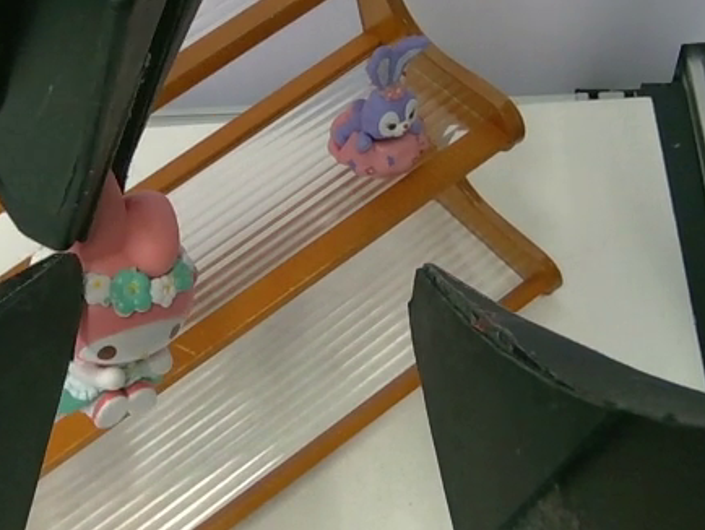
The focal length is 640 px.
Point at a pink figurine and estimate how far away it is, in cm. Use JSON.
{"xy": [140, 275], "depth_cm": 15.9}
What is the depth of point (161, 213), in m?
0.16
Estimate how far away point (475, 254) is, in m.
0.52
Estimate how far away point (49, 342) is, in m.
0.13
